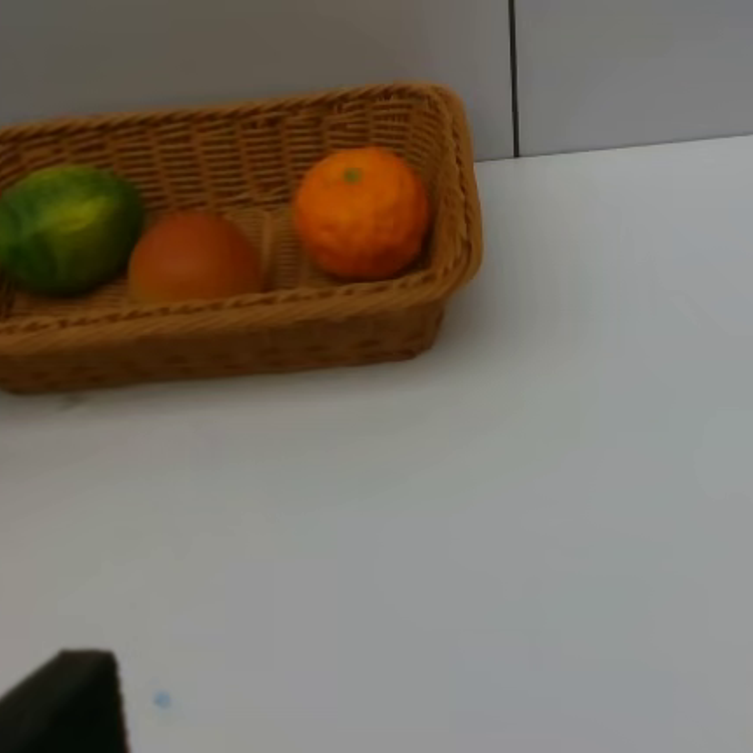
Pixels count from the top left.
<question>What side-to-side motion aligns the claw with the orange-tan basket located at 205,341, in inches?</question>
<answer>Left 4.9 in</answer>
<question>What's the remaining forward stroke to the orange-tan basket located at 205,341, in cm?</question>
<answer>40.9 cm</answer>
